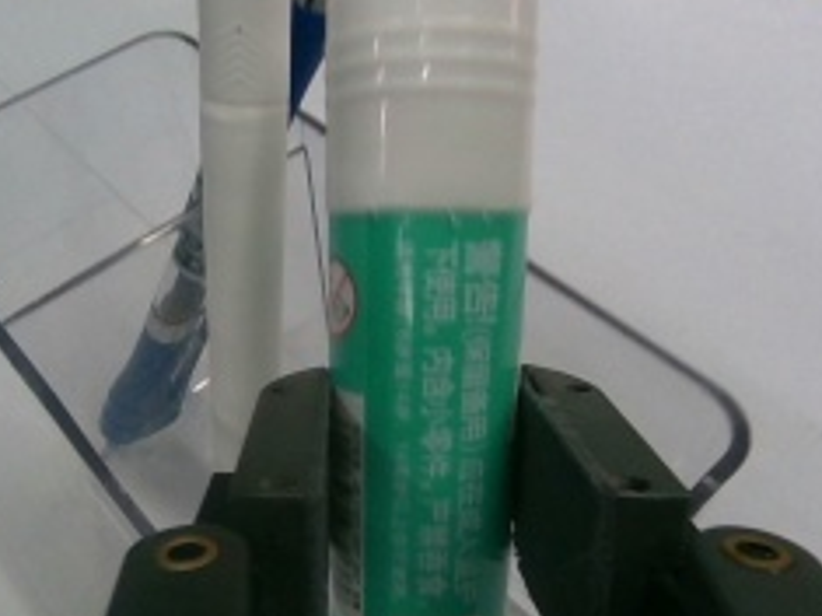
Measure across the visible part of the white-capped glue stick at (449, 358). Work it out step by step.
Actual size ~ 2.2 cm
Edges: (334, 358), (515, 358)
Size in pixels = 515 - 334 = 181 px
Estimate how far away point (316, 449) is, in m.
0.084
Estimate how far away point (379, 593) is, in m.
0.096
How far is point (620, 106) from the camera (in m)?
0.286
